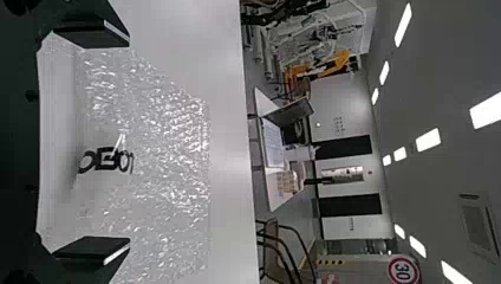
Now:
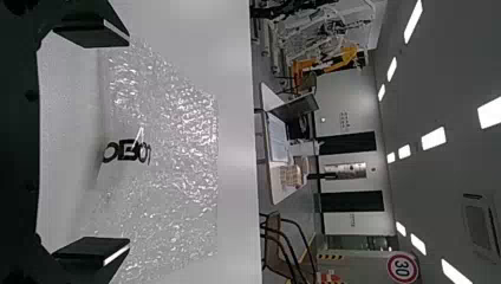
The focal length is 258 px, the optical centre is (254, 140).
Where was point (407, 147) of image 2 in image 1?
[402, 149]
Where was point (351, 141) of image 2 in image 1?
[347, 145]
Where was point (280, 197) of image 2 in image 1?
[277, 203]
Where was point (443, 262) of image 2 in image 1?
[443, 263]
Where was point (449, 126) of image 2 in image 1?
[443, 127]
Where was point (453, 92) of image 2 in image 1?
[445, 94]
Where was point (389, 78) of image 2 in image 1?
[382, 82]
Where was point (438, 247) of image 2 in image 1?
[438, 249]
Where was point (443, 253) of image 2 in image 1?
[443, 255]
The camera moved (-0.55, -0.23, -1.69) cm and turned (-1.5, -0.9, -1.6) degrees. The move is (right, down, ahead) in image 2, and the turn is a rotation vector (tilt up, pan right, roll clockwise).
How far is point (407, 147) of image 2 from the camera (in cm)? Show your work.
In image 1: (402, 149)
Lens distortion: small
Without the rotation = (402, 149) rotated by (1.5, 0.9, 1.6) degrees = (407, 147)
Parallax in x = 407 − 407 = 0 px, too small to triangulate
Estimated depth ≈ 642.4 cm
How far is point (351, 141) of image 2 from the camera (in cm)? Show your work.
In image 1: (347, 145)
Lens distortion: small
Without the rotation = (347, 145) rotated by (1.5, 0.9, 1.6) degrees = (351, 141)
Parallax in x = 351 − 351 = 0 px, too small to triangulate
Estimated depth ≈ 921.0 cm
